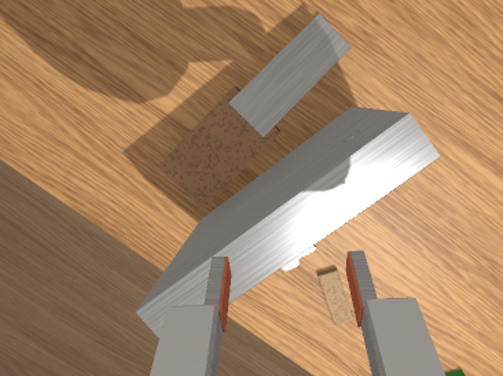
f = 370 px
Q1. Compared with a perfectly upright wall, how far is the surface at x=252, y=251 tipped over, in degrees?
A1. 90 deg

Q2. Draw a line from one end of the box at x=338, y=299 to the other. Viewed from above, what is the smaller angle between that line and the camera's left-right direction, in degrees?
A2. 71 deg

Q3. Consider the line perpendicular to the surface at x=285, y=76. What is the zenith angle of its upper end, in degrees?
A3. 15 deg

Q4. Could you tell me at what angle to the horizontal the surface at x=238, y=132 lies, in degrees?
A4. 0 deg

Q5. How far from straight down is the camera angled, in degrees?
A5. 15 deg

